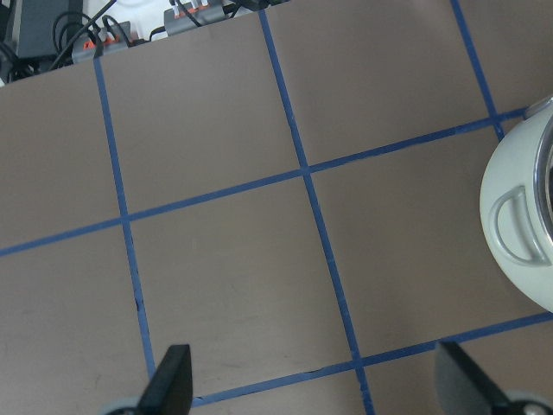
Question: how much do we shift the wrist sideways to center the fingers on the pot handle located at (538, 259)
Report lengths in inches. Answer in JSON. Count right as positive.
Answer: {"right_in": 8.5}

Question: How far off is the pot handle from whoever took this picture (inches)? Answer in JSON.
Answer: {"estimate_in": 13.8}

